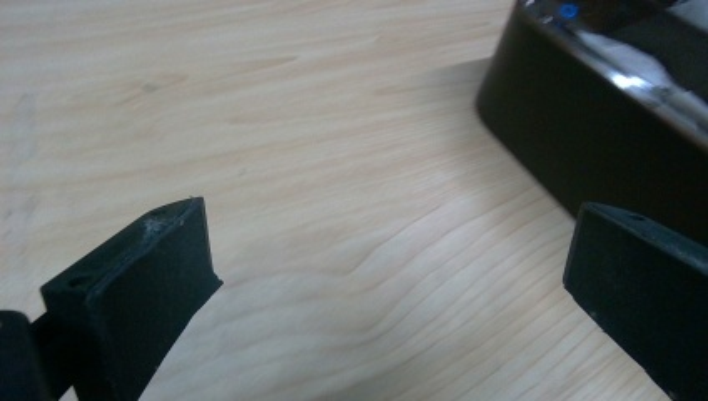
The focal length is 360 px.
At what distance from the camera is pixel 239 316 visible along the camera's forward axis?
0.14m

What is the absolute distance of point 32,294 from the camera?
135 millimetres

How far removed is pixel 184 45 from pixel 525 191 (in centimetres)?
23.6

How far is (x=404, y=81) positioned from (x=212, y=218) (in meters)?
0.15

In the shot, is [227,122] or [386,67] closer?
[227,122]

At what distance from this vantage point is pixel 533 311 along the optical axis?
0.15 m

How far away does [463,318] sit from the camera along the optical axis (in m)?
0.14

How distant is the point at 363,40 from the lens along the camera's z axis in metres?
0.27

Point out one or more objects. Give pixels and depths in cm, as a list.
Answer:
- tray wall (575, 142): 16.7 cm

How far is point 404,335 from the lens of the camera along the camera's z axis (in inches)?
5.46

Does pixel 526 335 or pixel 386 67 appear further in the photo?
pixel 386 67

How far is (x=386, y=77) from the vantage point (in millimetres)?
243

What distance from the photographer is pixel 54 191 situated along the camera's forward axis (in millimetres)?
164

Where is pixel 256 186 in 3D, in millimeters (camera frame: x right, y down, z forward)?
(-47, -7, 176)

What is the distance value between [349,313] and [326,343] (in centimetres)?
1.5

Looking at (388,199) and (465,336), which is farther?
(388,199)

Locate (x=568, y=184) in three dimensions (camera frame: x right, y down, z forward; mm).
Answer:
(105, -8, 177)

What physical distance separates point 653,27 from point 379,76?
0.18 meters
